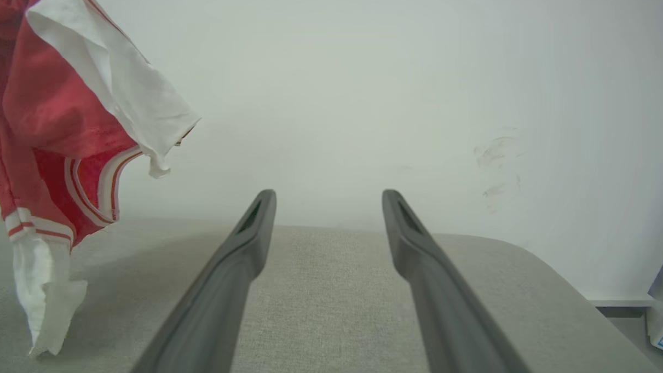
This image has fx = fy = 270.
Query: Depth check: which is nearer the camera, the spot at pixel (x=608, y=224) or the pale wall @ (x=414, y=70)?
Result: The pale wall @ (x=414, y=70).
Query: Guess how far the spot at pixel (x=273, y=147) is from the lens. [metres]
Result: 0.600 m.
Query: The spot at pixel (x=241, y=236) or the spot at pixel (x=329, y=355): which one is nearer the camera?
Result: The spot at pixel (x=241, y=236).
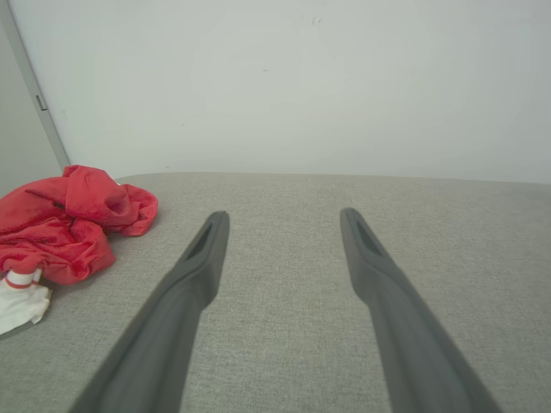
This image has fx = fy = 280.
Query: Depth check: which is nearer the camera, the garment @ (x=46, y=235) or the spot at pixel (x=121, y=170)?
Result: The garment @ (x=46, y=235).
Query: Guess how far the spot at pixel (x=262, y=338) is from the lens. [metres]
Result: 0.221 m.
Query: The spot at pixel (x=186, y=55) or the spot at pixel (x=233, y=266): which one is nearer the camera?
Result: The spot at pixel (x=233, y=266).
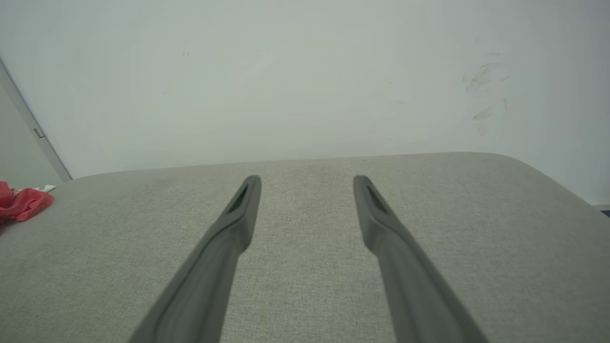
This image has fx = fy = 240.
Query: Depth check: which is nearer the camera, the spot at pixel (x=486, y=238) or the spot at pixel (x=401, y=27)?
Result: The spot at pixel (x=486, y=238).
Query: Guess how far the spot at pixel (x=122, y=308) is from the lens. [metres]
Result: 0.226 m.
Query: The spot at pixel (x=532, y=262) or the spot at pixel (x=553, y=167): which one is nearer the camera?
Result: The spot at pixel (x=532, y=262).
